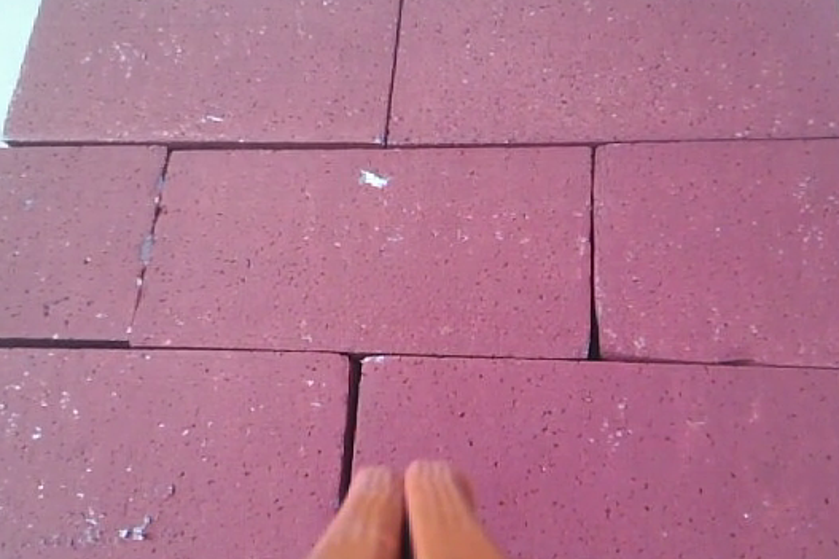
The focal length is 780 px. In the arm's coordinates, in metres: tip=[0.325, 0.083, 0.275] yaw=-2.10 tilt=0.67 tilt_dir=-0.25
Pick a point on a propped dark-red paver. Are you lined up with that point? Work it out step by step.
Propped dark-red paver: pixel (118, 472)
Where the gripper would land if lowered straight down: (514, 540)
Offset right in the picture ≈ -0.197 m
Offset up in the picture ≈ 0.031 m
Picture right, in the arm's axes = (cos(yaw), sin(yaw)) = (cos(-2.10), sin(-2.10)) = (-0.505, -0.863)
Picture up, in the arm's axes = (-sin(yaw), cos(yaw)) = (0.863, -0.505)
Move = offset right · picture right + offset up · picture up = -0.197 · (-0.505, -0.863) + 0.031 · (0.863, -0.505) = (0.126, 0.154) m
Target = tip + move = (0.325, 0.083) + (0.126, 0.154) = (0.451, 0.237) m
Length of the move = √(0.126² + 0.154²) = 0.199 m
Lined up (within 0.02 m)? 0.199 ≥ 0.02, so no
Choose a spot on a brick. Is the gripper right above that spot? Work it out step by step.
Brick: pixel (691, 504)
Where the gripper would land if lowered straight down: (514, 540)
Offset right in the picture ≈ 0.078 m
Offset up in the picture ≈ 0.018 m
Picture right, in the arm's axes = (cos(yaw), sin(yaw)) = (cos(-2.10), sin(-2.10)) = (-0.505, -0.863)
Picture up, in the arm's axes = (-sin(yaw), cos(yaw)) = (0.863, -0.505)
Move = offset right · picture right + offset up · picture up = 0.078 · (-0.505, -0.863) + 0.018 · (0.863, -0.505) = (-0.024, -0.076) m
Target = tip + move = (0.325, 0.083) + (-0.024, -0.076) = (0.301, 0.007) m
Length of the move = √((-0.024)² + (-0.076)²) = 0.080 m
Lined up (within 0.02 m)? 0.080 ≥ 0.02, so no
